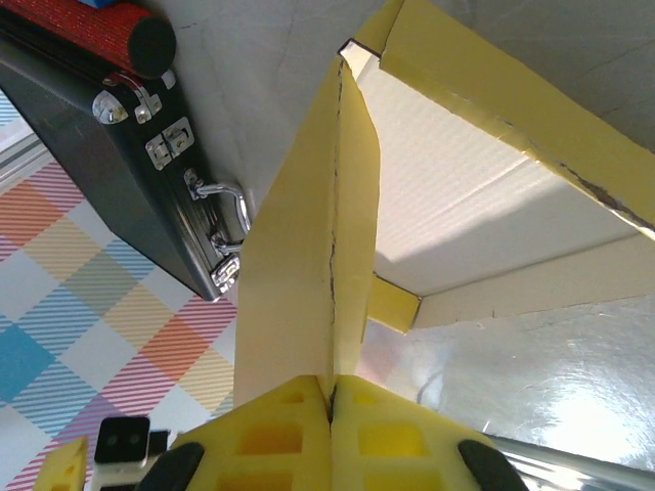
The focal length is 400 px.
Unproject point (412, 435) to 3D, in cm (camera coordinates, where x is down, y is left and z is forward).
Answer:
(3.3, -1.6, 6.9)

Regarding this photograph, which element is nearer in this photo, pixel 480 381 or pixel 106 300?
pixel 480 381

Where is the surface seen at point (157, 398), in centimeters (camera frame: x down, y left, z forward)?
(26.6, 29.1, 70.2)

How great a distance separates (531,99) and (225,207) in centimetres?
33.9

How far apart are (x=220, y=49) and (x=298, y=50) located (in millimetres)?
65

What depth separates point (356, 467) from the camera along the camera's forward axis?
5.7 centimetres

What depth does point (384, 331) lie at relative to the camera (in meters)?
0.404

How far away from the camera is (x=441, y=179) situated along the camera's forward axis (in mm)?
192

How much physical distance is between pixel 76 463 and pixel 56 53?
28.0 centimetres

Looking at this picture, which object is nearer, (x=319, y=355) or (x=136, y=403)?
(x=319, y=355)

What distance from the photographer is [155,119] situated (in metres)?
0.289

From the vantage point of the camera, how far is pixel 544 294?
0.203m

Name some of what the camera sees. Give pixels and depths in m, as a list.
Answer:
- pale inner panel (481,195): 0.189 m

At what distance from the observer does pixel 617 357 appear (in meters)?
0.228

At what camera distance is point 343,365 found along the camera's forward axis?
94 millimetres

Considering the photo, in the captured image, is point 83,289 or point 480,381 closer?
point 480,381

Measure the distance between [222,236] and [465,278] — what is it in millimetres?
267

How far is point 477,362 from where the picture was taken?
0.333 m
